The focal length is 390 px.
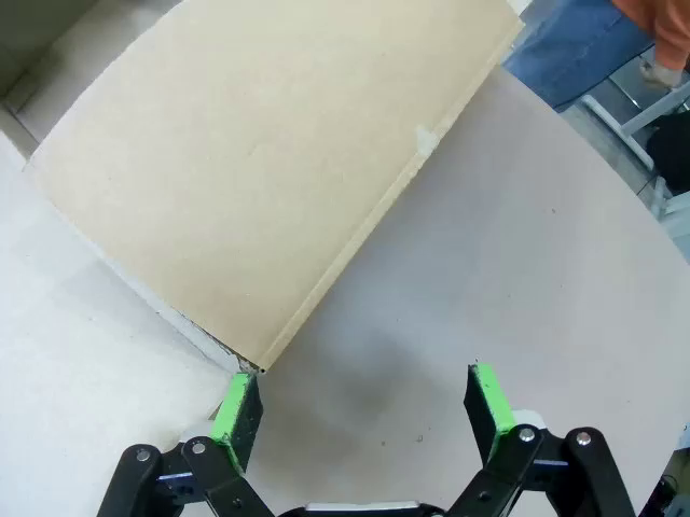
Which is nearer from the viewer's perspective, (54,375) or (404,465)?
(54,375)

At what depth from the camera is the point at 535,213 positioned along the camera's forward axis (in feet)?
0.943

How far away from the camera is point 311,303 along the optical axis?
0.489ft

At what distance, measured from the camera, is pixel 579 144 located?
0.307 meters

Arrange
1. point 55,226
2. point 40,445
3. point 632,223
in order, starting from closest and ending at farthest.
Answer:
point 40,445 → point 55,226 → point 632,223

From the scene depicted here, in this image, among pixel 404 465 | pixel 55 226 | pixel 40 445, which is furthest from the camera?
pixel 404 465

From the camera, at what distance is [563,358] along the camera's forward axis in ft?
0.897

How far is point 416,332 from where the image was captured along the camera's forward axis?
26.1 centimetres

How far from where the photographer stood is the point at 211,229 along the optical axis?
0.133 metres

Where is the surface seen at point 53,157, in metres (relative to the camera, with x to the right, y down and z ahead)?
(-0.106, -0.040, 0.109)

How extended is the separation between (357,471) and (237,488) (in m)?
0.189

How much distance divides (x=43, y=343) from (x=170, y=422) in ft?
0.210

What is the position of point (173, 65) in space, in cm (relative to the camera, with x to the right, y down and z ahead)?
(-6.5, -7.6, 12.3)

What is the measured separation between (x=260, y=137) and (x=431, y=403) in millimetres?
206

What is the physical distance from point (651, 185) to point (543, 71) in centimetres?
121.8

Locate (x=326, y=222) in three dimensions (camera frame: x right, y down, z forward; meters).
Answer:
(-0.008, -0.017, 0.149)

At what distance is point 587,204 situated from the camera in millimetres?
298

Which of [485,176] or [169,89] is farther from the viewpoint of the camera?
[485,176]

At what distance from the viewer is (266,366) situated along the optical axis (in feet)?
0.471

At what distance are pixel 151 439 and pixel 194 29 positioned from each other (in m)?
0.159

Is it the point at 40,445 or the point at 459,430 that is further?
the point at 459,430

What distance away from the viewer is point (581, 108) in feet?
4.449

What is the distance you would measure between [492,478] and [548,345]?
23.2 centimetres
